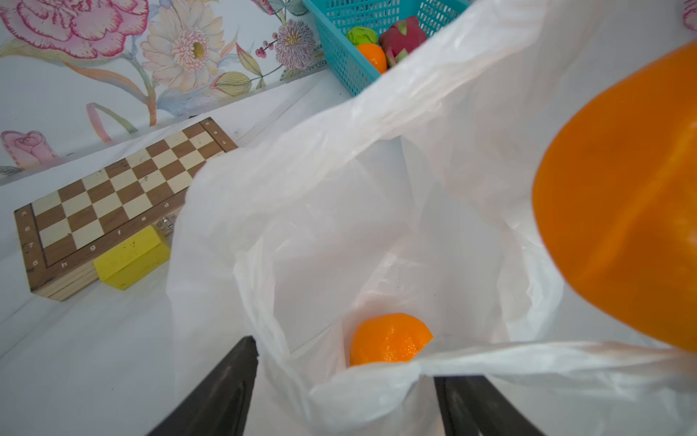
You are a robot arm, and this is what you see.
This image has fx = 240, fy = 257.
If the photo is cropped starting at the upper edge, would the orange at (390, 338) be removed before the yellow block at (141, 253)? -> no
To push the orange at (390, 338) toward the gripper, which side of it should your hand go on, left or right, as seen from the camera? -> right
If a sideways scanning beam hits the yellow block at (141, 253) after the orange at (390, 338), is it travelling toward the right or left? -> left
